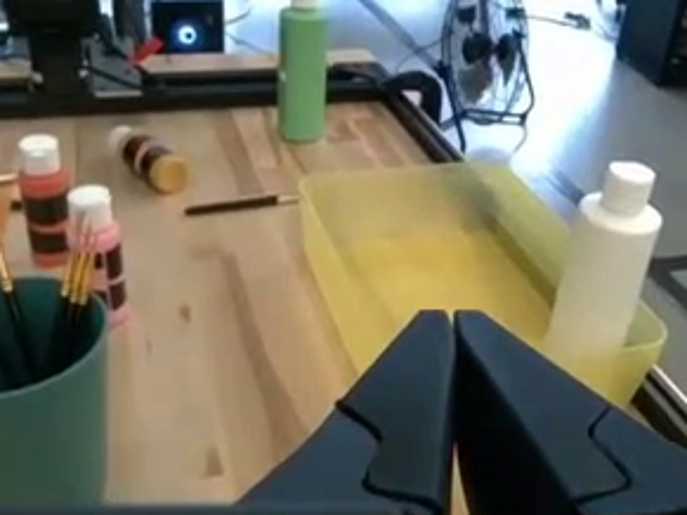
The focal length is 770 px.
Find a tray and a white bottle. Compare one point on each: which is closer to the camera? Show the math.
Tray: at (433, 237), depth ~ 67.7 cm
White bottle: at (617, 227), depth ~ 44.9 cm
Comparison: 44.9 < 67.7
Closer: white bottle
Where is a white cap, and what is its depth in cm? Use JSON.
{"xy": [38, 145], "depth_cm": 55.4}
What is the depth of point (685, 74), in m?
3.559
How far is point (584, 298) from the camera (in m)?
0.478
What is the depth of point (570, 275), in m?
0.483
